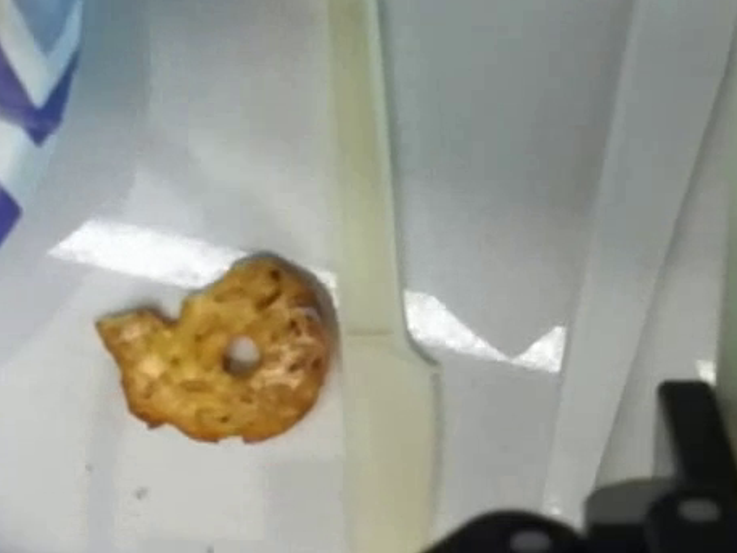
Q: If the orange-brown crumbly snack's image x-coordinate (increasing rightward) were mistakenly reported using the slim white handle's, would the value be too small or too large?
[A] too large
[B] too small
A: [A] too large
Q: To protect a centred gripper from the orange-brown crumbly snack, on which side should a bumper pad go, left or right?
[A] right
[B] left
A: [B] left
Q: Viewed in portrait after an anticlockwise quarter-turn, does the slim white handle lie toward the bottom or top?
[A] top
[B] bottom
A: [A] top
